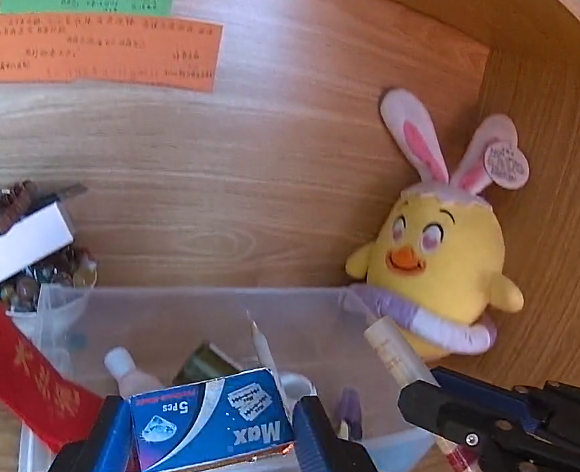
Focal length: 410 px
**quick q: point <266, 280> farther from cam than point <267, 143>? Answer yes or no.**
Yes.

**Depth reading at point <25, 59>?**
Roughly 26.6 centimeters from the viewpoint.

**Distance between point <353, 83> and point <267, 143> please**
They're about 11.1 centimeters apart.

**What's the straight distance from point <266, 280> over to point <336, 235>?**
9.5 centimeters or so.

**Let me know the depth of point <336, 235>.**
46.9 centimeters or so.

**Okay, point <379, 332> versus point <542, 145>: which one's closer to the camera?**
Looks like point <379, 332>.

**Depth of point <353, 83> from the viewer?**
39.5 centimeters from the camera.

